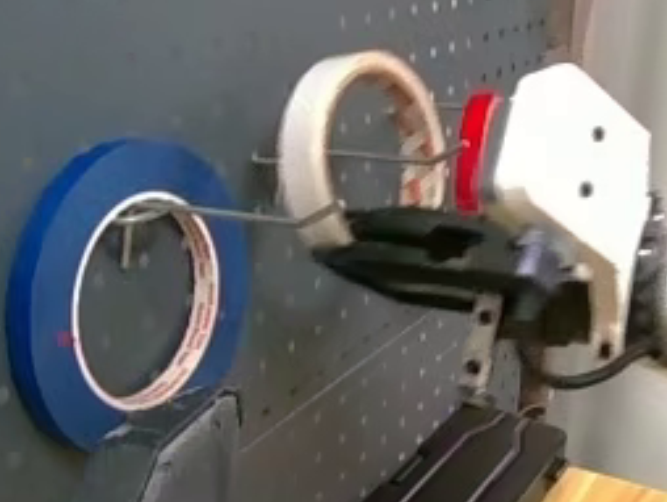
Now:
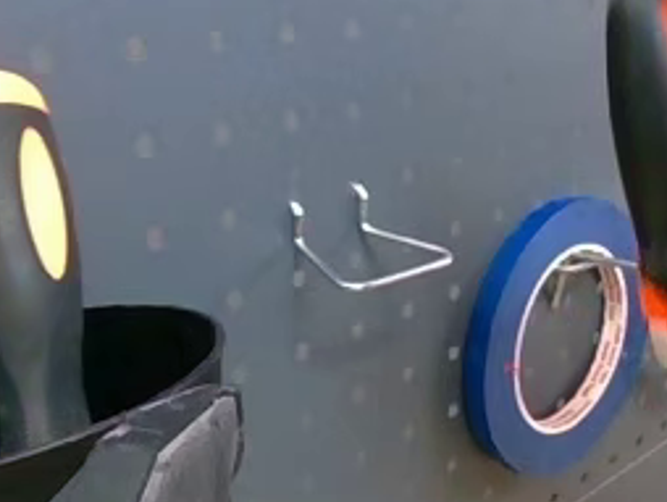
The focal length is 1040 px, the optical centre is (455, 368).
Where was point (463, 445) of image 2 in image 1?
[26, 435]
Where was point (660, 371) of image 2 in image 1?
[279, 333]
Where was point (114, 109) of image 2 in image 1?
out of view
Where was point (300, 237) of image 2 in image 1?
out of view
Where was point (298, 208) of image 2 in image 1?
out of view
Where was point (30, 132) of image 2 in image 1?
out of view
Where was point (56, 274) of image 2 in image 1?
out of view
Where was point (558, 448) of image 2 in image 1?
[150, 426]
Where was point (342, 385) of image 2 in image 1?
out of view
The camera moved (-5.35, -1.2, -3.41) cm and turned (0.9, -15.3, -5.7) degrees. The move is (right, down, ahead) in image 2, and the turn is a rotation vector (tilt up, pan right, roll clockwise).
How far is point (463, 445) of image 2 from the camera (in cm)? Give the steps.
Same point in image 1: (26, 435)
Lens distortion: small
Without the rotation = (26, 435) rotated by (-0.9, 15.3, 5.7) degrees = (320, 420)
Shift in x = 320 - 463 = -143 px
Pixels from centre = 320 - 455 = -135 px
Depth = (focal length * move right - pixels from centre * move ahead) / shift = (1040 * (-5.35) - (-135) * (-3.41)) / (-143) = (-5564 - 460.35) / (-143) = -6024.35 / (-143) = 42.1 cm
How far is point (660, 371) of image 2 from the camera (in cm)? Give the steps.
Same point in image 1: (279, 333)
Lens distortion: small
Without the rotation = (279, 333) rotated by (-0.9, 15.3, 5.7) degrees = (562, 346)
Shift in x = 562 - 660 = -98 px
Pixels from centre = 562 - 455 = 107 px
Depth = (focal length * move right - pixels from centre * move ahead) / shift = (1040 * (-5.35) - 107 * (-3.41)) / (-98) = (-5564 - (-364.87)) / (-98) = -5199.13 / (-98) = 53.1 cm
